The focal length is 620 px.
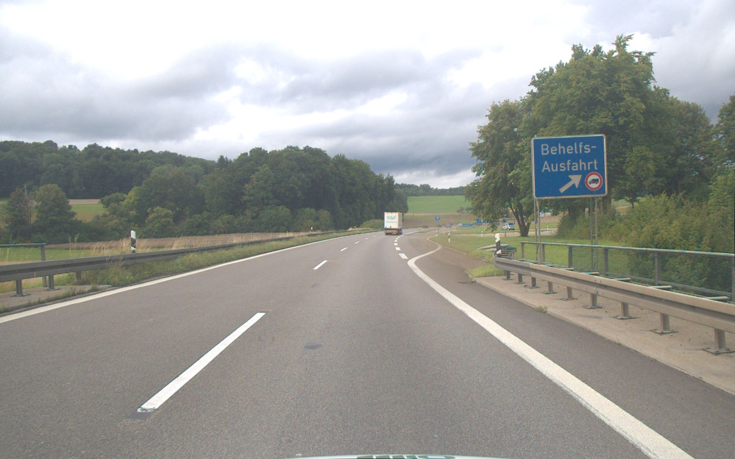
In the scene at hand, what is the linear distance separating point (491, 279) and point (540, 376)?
1163 centimetres

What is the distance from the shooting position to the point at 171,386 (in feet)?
19.1

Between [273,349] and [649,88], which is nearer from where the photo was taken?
[273,349]

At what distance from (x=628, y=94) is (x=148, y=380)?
4139 cm

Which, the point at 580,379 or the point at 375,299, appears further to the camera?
the point at 375,299

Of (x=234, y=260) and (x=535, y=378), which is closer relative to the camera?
(x=535, y=378)

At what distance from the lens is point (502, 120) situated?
71104mm

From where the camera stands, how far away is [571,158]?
69.2 ft

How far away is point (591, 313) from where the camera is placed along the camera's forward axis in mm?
10536

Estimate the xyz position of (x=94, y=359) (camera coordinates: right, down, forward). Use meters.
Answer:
(-3.11, 1.42, 6.89)

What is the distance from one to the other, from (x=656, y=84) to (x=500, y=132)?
25087 millimetres

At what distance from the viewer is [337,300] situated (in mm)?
13177

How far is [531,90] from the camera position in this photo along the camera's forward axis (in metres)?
57.8

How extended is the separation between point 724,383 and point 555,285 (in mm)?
7986

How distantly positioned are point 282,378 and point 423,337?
9.73ft

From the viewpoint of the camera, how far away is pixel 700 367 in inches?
263

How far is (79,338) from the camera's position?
8.10 meters

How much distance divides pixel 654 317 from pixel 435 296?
17.7 feet

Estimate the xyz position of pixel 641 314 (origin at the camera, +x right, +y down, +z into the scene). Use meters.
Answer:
(4.39, 1.38, 10.11)

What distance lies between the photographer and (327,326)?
31.7ft

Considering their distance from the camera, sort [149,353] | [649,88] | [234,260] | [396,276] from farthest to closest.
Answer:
1. [649,88]
2. [234,260]
3. [396,276]
4. [149,353]

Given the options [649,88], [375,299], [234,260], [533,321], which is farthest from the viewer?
[649,88]

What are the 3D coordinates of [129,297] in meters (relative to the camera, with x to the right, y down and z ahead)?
(-5.16, 1.45, 13.04)
